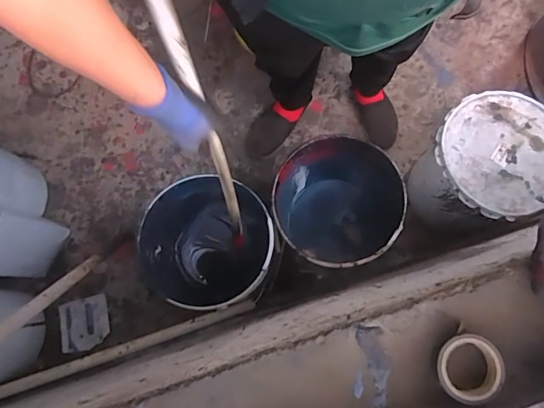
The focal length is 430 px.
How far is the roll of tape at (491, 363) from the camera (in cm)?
33.0
